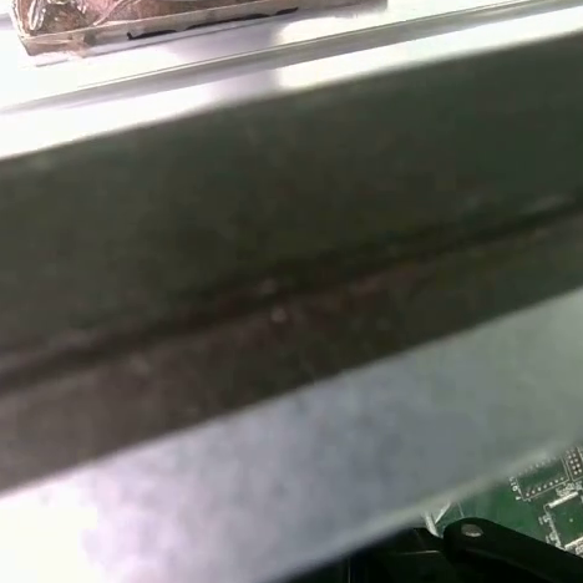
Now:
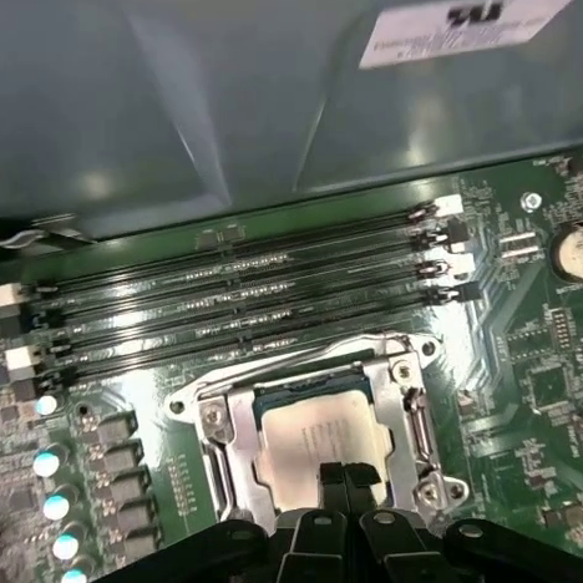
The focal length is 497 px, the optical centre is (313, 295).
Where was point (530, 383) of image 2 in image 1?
[550, 519]
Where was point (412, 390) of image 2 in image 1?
hidden
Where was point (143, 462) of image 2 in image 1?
out of view
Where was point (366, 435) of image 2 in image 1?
out of view
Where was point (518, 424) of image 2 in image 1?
hidden
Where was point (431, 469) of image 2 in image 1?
out of view
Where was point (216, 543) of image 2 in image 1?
on the gripper
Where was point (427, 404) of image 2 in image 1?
hidden
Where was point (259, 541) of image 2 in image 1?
on the gripper
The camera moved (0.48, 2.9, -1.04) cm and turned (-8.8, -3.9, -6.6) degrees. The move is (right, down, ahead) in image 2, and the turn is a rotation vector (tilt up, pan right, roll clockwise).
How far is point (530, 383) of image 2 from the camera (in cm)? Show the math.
In image 1: (550, 519)
Lens distortion: small
With the camera's turn undone = (550, 519) rotated by (8.8, 3.9, 6.6) degrees = (555, 465)
Parallax in y = 465 - 383 = 82 px
Pixels from centre = 465 - 295 = 170 px
Depth = (focal length × move down - pixels from centre × move ahead) / parallax = (497 × 2.9 - 170 × (-1.04)) / 82 = (1441.3 - (-176.8)) / 82 = 1618.1 / 82 = 19.7 cm
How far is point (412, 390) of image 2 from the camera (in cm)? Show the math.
In image 1: hidden, so can't triangulate
Depth ≈ 18.1 cm
